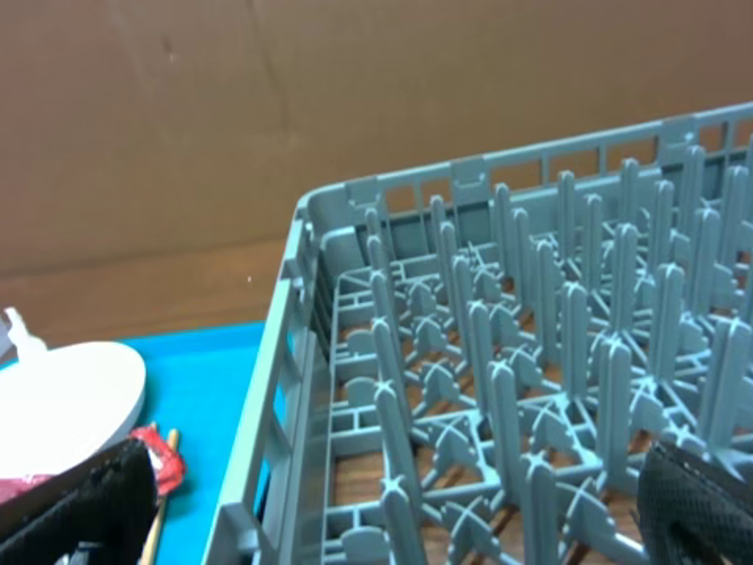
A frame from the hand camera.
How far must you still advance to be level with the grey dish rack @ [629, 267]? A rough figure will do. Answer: The grey dish rack @ [629, 267] is 0.23 m ahead.
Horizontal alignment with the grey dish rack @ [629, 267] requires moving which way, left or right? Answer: Hmm, right.
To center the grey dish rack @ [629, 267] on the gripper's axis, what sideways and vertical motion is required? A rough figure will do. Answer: Aligning the claw with the grey dish rack @ [629, 267] in gripper coordinates takes 0.15 m right and 0.06 m down.
